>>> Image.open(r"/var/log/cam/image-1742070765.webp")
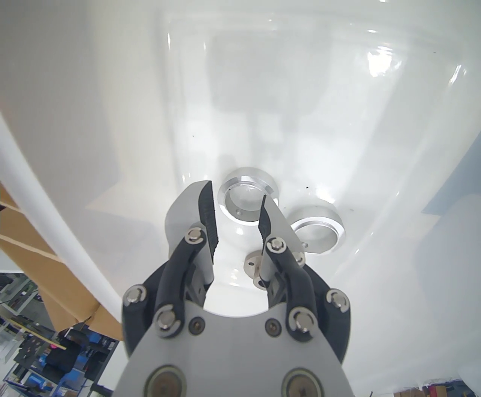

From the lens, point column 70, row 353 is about 305.6 cm away.
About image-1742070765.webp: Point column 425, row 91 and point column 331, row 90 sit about 5.3 cm from each other.
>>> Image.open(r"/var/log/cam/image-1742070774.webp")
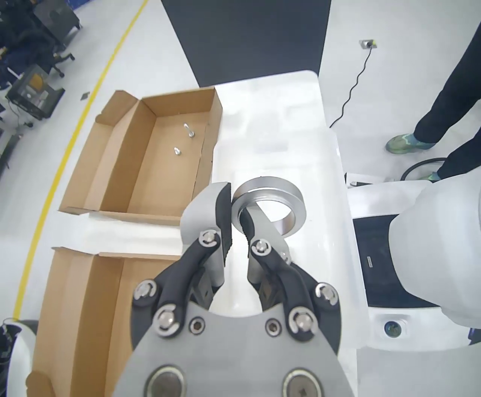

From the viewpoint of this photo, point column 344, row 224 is 31.3 cm away.
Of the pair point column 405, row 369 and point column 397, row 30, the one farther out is point column 397, row 30.
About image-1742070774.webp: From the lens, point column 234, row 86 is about 48.8 cm away.
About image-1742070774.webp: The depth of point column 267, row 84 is 46.5 cm.
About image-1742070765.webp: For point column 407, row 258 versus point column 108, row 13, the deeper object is point column 407, row 258.
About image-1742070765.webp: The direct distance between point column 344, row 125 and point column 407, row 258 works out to 15.1 cm.
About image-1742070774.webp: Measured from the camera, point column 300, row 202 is 11.6 cm away.
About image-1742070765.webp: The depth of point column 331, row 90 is 10.3 cm.
